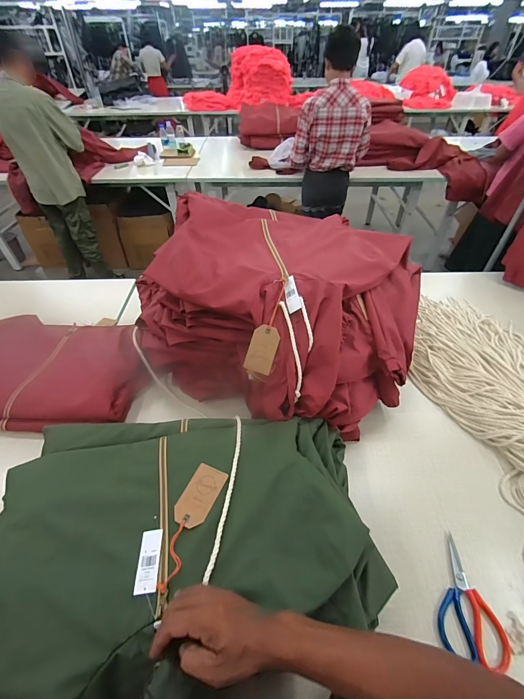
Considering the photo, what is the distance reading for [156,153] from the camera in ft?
7.686

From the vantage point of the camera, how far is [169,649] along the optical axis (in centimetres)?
35.9

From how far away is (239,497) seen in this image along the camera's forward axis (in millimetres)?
538

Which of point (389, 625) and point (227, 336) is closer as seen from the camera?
point (389, 625)

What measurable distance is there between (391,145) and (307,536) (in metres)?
2.506

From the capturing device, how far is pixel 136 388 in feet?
2.779

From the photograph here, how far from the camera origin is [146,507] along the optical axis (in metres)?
0.533

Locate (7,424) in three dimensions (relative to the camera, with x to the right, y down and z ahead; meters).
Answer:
(-0.613, 0.180, 0.771)

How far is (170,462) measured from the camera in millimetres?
589

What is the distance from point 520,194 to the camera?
1400 mm

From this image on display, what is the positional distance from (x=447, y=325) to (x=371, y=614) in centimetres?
85.2

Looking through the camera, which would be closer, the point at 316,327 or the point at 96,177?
the point at 316,327

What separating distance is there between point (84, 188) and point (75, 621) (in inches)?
91.02

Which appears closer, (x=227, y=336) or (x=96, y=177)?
(x=227, y=336)

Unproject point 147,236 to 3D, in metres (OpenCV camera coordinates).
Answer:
(-0.862, -0.851, 2.422)

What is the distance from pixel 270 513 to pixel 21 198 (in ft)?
8.348

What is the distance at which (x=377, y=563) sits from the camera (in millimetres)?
515

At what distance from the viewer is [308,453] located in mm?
604

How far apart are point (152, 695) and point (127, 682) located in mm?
120

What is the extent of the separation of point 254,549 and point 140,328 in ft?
1.937

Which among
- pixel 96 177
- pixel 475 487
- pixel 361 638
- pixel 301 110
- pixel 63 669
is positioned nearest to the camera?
pixel 361 638

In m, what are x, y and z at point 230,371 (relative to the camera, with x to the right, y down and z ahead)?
(-0.078, 0.053, 0.790)

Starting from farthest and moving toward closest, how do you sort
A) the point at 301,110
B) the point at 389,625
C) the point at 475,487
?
the point at 301,110, the point at 475,487, the point at 389,625
